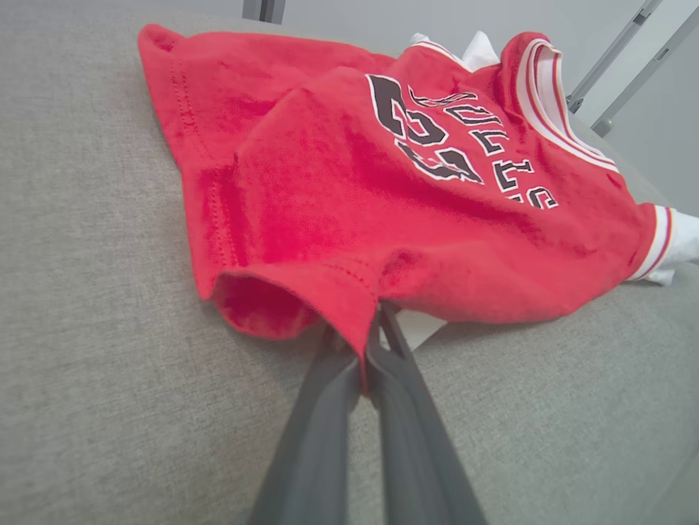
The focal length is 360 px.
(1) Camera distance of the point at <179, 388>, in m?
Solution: 0.123 meters.
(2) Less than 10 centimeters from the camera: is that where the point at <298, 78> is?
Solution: No
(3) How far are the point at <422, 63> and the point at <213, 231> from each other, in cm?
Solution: Roughly 27.3 centimeters in a straight line.
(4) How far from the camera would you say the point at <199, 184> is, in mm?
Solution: The depth is 153 millimeters.
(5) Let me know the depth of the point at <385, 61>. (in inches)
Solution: Looks like 12.1 inches.
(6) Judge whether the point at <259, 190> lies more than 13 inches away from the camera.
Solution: No
